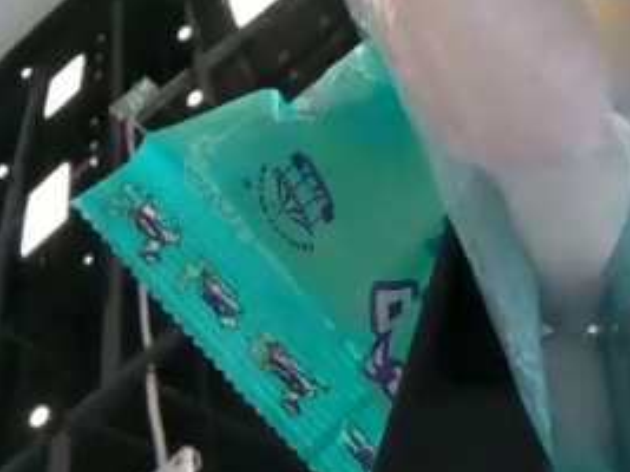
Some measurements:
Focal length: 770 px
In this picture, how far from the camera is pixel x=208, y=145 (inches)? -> 5.2
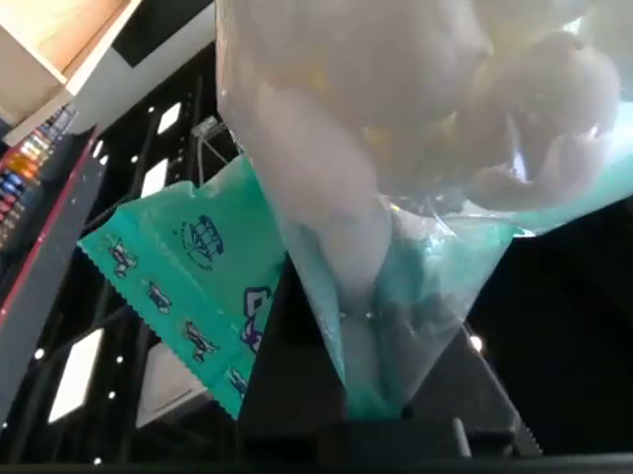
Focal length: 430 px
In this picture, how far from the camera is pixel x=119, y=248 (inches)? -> 4.9
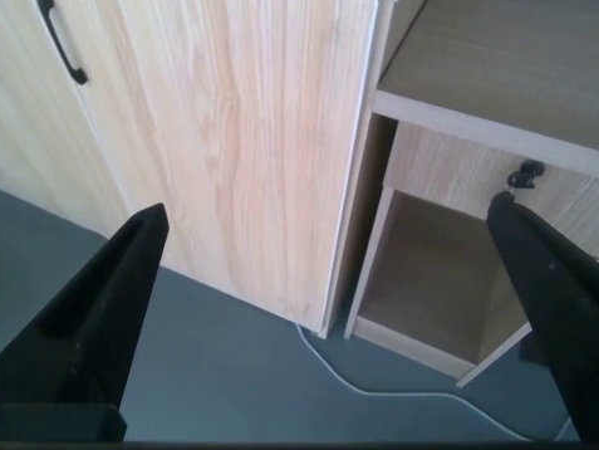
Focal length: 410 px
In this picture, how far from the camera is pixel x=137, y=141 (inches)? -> 23.7
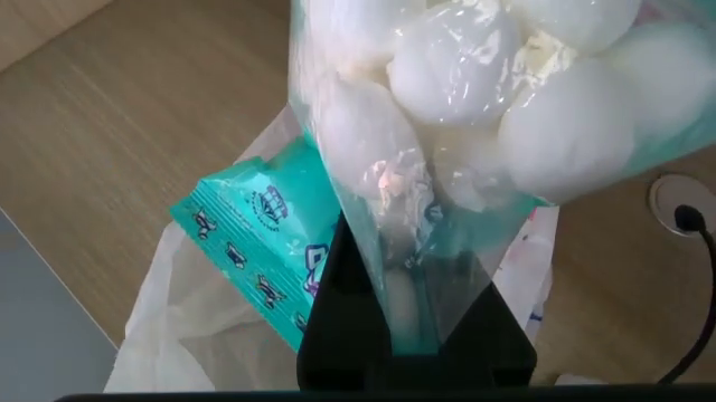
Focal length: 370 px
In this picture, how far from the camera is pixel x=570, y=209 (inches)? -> 12.1
